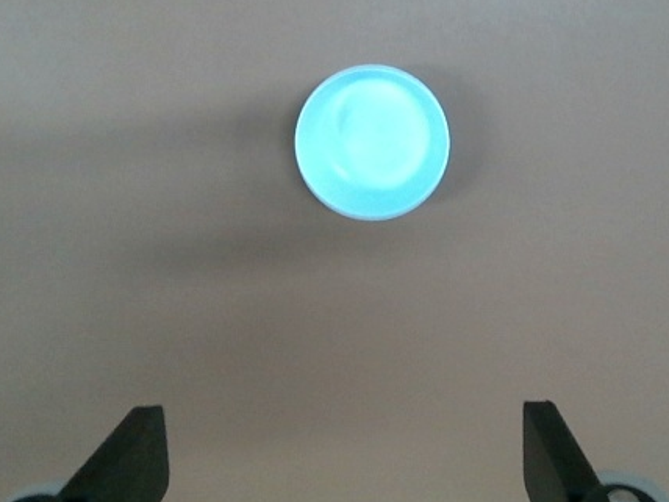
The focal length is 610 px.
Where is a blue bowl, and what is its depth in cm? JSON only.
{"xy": [371, 146], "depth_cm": 51.2}
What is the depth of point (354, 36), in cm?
49.2
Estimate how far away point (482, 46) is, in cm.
49.2
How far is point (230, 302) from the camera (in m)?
0.555
